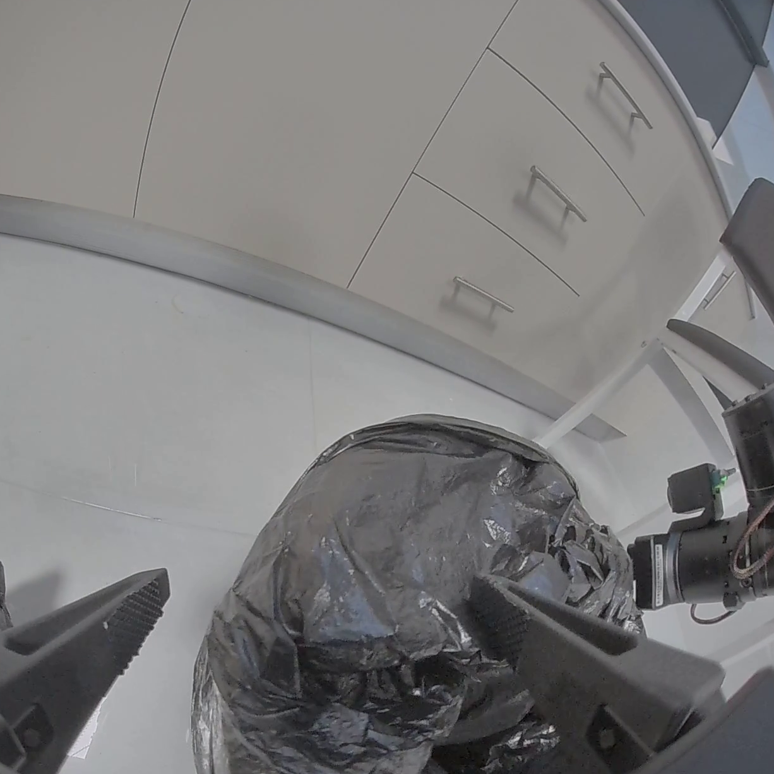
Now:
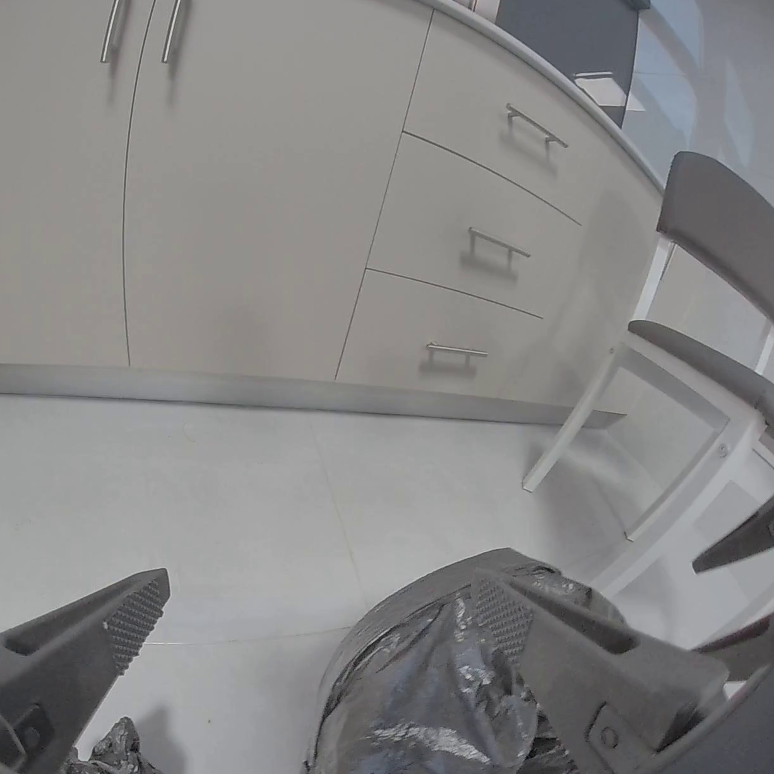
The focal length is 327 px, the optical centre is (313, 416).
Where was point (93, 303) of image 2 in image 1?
[111, 141]
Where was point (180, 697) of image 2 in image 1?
[80, 566]
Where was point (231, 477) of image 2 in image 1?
[209, 355]
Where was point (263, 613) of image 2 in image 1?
[201, 499]
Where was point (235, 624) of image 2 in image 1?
[167, 501]
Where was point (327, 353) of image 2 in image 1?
[346, 254]
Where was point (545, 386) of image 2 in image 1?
[560, 370]
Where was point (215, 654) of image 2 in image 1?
[134, 529]
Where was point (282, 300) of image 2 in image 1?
[313, 181]
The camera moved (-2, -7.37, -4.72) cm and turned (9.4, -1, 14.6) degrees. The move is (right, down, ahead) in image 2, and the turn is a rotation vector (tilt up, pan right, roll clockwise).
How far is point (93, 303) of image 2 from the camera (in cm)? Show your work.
Same point in image 1: (111, 141)
Lens distortion: too large to triangulate
Estimated depth ≈ 44.2 cm
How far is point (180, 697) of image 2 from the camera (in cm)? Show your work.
Same point in image 1: (80, 566)
Lens distortion: too large to triangulate
Estimated depth ≈ 25.9 cm
